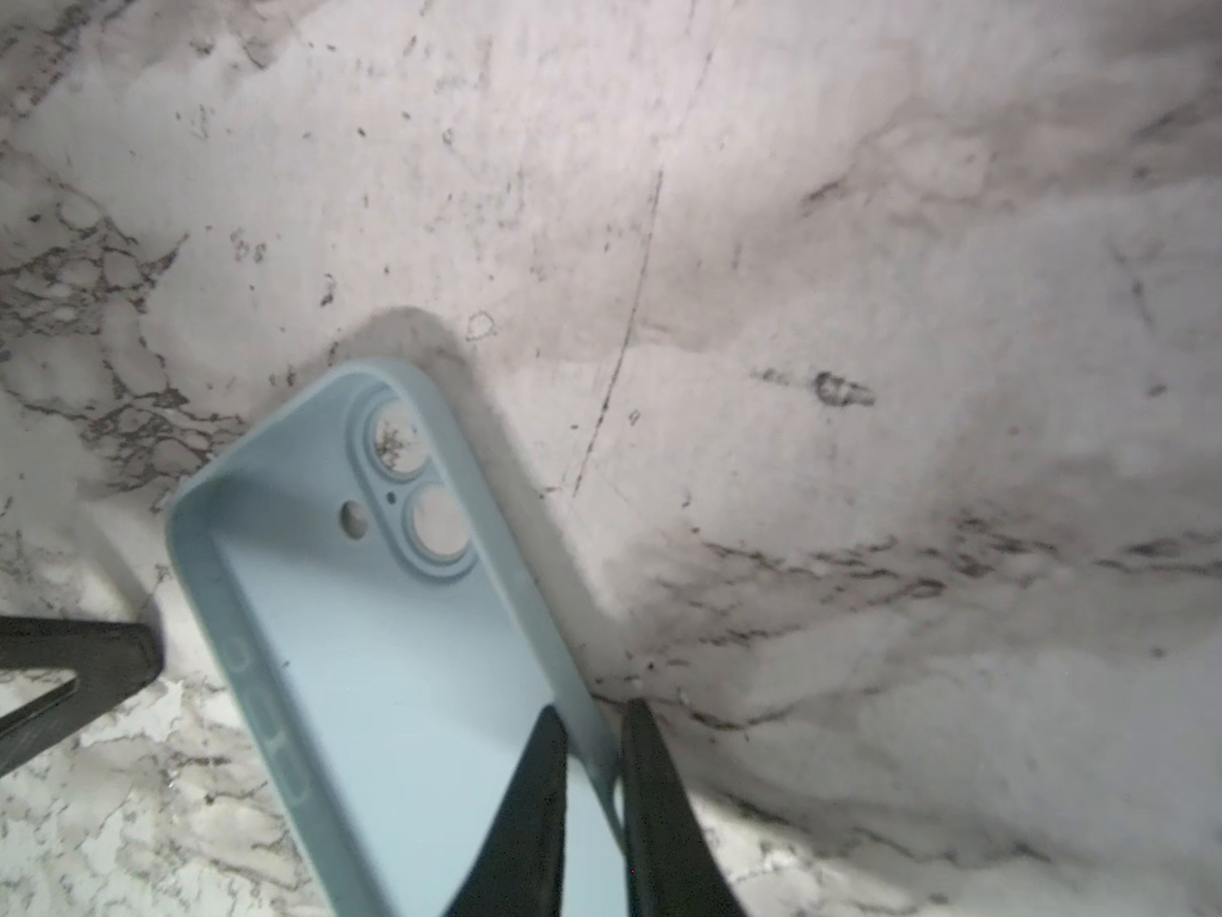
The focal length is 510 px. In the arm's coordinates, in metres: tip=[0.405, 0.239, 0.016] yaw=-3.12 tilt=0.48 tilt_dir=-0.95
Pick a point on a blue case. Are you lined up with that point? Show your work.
Blue case: pixel (396, 660)
Going straight down, the gripper lands at: (591, 732)
Error right in the image ~ -0.043 m
Error up in the image ~ 0.006 m
Image right, in the arm's axes = (cos(yaw), sin(yaw)) = (cos(-3.12), sin(-3.12)) = (-1.000, -0.022)
Image up, in the arm's axes = (-sin(yaw), cos(yaw)) = (0.022, -1.000)
Move = error right * image right + error up * image up = -0.043 * (-1.000, -0.022) + 0.006 * (0.022, -1.000) = (0.043, -0.005) m
New position = tip + move = (0.405, 0.239) + (0.043, -0.005) = (0.448, 0.234) m
Distance to move = sqrt(0.043**2 + (-0.005)**2) = 0.043 m
Lined up (within 0.02 m)? 0.043 >= 0.02, so no
